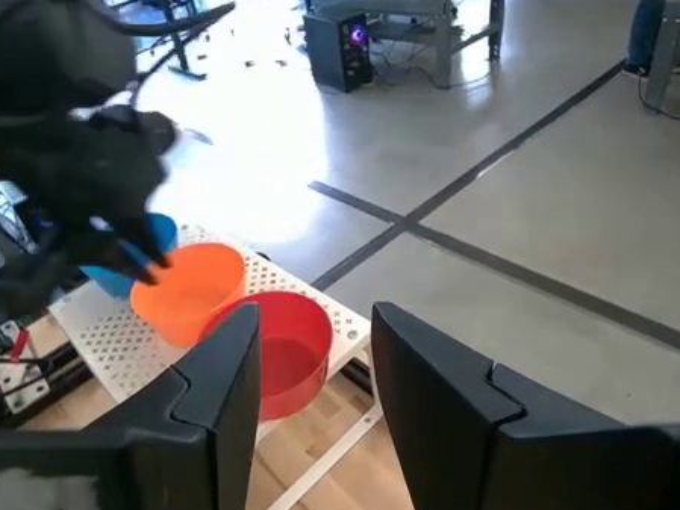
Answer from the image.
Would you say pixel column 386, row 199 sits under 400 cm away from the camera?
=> Yes
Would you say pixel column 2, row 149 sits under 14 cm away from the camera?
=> No
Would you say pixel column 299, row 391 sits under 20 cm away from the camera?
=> No
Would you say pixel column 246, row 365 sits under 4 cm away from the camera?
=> No
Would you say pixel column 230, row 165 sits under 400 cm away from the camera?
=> Yes
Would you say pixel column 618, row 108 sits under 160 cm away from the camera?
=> No
